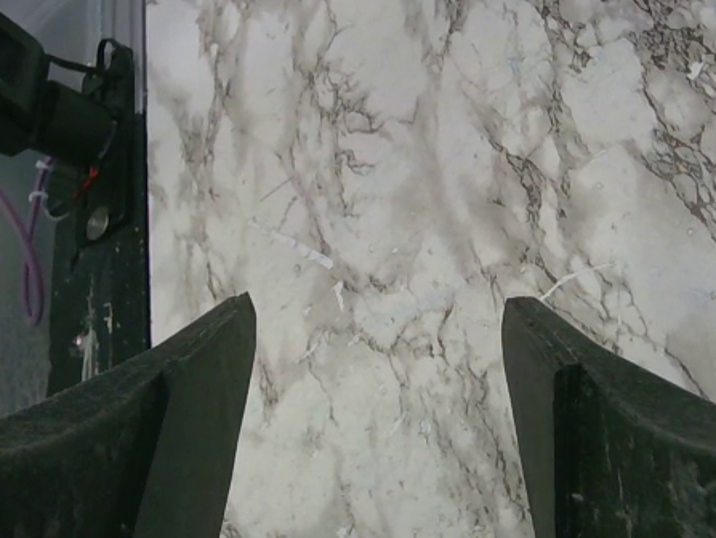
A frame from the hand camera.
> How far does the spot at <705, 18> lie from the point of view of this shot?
11.0 in
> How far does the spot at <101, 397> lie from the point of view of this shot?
3.6 in
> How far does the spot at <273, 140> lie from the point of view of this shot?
17.8 in
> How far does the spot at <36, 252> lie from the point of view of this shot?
24.6 in
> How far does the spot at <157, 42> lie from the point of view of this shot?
23.3 in
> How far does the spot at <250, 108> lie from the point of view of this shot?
18.8 in
